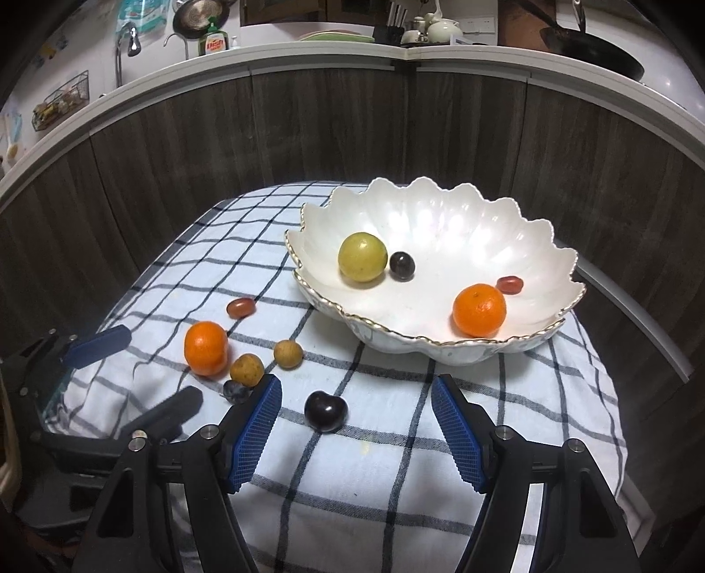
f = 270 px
the white scalloped bowl at (441, 348) depth value - 14.7 centimeters
the yellow-green fruit at (362, 257) depth estimate - 24.5 centimeters
distance from camera to the dark round fruit at (402, 266) - 26.2 centimeters
viewer distance to the dark cherry at (325, 411) - 16.0 centimeters
depth at the spot at (345, 515) - 12.6 centimeters
